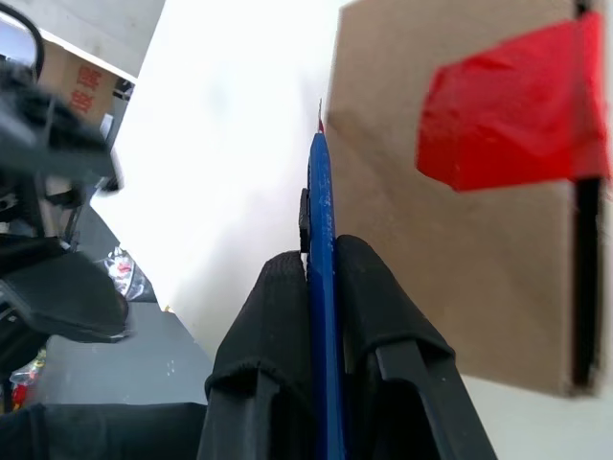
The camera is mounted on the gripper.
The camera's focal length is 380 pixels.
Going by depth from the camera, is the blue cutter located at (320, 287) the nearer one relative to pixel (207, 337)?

Yes.

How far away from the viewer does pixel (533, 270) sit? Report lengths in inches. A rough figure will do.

4 inches.

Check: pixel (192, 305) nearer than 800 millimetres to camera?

Yes.

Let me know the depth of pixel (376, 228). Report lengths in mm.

121 millimetres.

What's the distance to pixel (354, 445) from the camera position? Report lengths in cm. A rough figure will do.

6 centimetres.

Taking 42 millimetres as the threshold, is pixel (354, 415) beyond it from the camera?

Yes.

